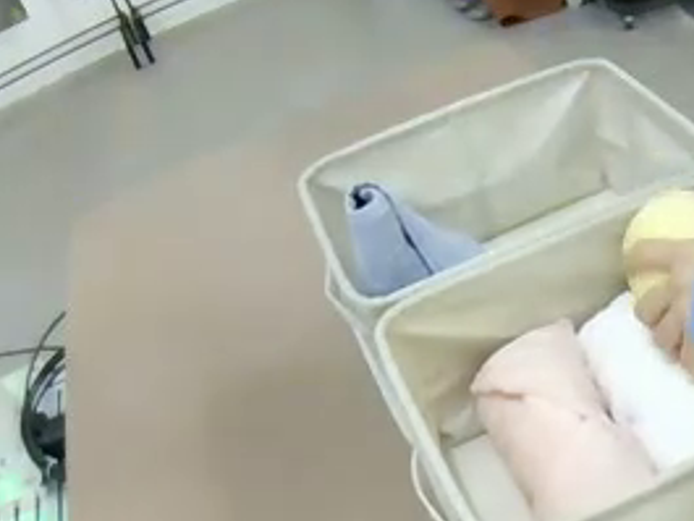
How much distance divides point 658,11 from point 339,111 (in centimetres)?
228.8

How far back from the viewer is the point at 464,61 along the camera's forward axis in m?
1.170

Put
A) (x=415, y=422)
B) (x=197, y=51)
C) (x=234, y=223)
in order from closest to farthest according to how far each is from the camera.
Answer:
(x=415, y=422)
(x=234, y=223)
(x=197, y=51)

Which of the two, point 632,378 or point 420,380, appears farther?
point 420,380

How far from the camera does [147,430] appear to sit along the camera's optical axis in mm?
815

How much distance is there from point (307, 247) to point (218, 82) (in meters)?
2.891

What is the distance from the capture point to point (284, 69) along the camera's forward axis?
3.580 metres

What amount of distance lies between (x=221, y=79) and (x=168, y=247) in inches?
108.86

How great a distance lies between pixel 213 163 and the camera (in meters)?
1.169

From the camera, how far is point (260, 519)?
0.689 m

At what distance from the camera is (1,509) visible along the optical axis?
3.359 ft

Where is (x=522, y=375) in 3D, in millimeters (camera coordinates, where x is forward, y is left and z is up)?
(601, -112, -73)

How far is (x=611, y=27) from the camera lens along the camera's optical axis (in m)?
3.062

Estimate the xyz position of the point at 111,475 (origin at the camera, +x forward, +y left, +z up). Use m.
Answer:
(0.785, 0.205, -0.176)

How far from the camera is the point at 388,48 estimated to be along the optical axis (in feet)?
11.245

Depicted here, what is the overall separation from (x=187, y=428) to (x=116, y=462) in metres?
0.070

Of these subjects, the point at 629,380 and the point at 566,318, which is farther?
the point at 566,318

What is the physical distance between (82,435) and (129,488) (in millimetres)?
103

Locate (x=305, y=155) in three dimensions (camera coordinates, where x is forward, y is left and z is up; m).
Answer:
(1.104, 0.050, 0.122)

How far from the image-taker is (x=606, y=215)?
60.8cm

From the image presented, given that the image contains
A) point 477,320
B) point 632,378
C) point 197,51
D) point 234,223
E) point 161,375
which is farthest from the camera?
point 197,51

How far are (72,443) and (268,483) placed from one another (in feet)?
0.743

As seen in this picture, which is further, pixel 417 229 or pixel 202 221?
pixel 202 221
